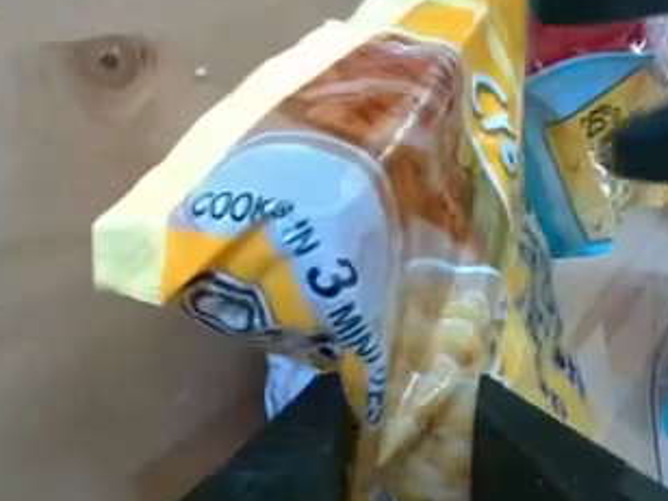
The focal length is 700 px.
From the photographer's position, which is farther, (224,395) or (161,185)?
(224,395)

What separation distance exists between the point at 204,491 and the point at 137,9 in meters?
0.079

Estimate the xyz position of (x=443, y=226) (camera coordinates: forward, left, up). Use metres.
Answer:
(0.094, -0.015, 0.003)

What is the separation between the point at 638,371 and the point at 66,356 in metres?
0.287

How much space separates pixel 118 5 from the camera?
0.362ft

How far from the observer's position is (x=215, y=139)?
0.086 m

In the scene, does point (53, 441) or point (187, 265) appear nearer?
point (187, 265)

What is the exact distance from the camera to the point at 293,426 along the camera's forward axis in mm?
84

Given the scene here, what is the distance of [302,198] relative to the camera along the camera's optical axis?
0.075 metres

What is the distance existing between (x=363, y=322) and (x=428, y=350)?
17 millimetres

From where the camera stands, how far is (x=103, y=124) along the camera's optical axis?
0.107m

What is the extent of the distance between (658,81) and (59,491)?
176 mm

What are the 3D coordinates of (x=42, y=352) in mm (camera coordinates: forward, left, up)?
(98, 41, -14)

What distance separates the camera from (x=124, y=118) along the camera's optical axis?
0.111 m

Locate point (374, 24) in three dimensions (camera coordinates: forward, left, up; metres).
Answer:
(0.107, -0.006, 0.034)

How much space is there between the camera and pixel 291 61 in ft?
0.327

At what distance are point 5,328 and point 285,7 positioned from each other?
82mm

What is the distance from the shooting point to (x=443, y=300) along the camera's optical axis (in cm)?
9.3

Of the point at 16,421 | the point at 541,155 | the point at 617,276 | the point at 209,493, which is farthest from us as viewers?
the point at 617,276

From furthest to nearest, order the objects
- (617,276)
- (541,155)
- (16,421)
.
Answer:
(617,276) > (541,155) > (16,421)

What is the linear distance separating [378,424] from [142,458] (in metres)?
0.046

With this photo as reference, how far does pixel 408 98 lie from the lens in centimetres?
9.1

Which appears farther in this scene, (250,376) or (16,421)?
(250,376)
